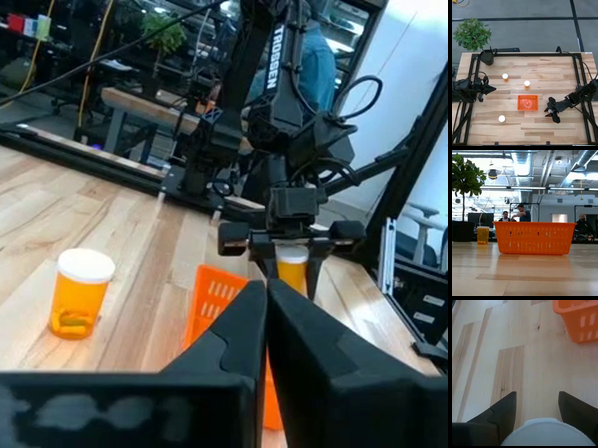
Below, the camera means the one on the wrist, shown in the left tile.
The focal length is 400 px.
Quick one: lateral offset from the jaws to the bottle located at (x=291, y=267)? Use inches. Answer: Roughly 2.4 in to the right for the bottle located at (x=291, y=267).
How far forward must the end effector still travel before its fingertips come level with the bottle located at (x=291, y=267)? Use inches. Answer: The bottle located at (x=291, y=267) is 14.1 in ahead.
